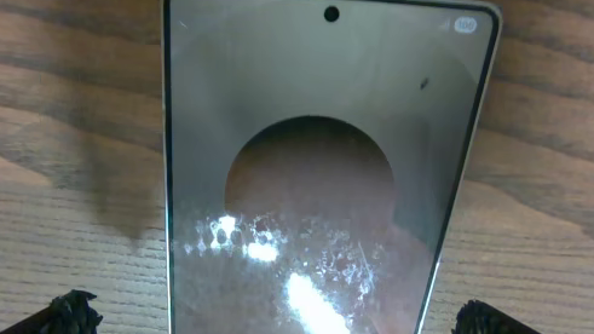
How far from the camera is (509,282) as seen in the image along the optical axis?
0.13m

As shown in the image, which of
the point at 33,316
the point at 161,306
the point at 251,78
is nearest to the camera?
the point at 33,316

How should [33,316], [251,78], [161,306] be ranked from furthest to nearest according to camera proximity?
1. [161,306]
2. [251,78]
3. [33,316]

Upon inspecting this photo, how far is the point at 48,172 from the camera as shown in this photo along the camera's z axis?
0.354ft

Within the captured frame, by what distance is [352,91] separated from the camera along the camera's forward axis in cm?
10.1

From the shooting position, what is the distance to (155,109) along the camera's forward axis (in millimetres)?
104

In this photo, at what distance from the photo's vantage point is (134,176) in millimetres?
110

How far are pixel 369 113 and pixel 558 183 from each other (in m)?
0.06

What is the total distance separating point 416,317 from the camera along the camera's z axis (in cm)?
12.6

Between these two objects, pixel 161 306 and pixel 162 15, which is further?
pixel 161 306

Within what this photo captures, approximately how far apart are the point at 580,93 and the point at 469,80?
33mm

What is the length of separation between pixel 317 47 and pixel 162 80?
41 mm

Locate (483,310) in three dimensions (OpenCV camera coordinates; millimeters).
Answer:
(42, 32, 89)

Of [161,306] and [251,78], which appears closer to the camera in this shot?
[251,78]

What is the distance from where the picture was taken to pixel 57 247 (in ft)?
0.38

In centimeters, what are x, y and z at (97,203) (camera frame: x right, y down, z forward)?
(-5.9, 1.1, 11.2)

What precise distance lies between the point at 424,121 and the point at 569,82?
0.04 m

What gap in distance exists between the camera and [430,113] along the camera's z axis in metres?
0.10

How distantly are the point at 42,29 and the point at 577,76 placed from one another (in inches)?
5.49

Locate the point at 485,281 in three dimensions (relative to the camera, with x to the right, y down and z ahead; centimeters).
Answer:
(6.1, 3.7, 12.8)

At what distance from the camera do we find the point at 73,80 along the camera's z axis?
10.1 cm

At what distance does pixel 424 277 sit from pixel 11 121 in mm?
127

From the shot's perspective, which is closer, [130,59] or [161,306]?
[130,59]
